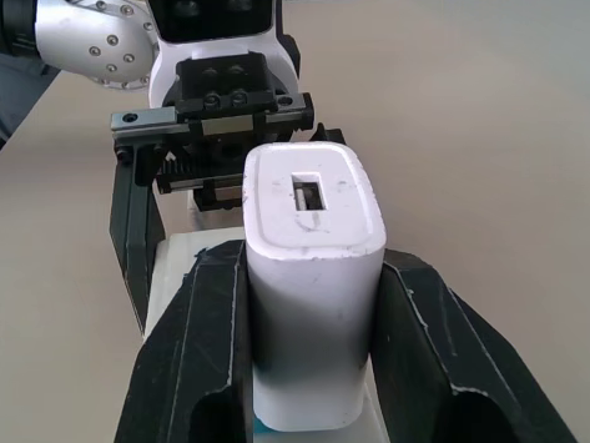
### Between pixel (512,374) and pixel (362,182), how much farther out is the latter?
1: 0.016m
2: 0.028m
2

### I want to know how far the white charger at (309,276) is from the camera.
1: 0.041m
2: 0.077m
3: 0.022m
2

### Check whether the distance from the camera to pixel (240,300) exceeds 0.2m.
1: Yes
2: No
2

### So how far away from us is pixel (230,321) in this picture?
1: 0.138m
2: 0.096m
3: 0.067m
3

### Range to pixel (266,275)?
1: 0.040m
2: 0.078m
2

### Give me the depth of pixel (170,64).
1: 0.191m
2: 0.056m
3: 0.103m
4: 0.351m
1

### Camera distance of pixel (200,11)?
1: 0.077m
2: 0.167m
2

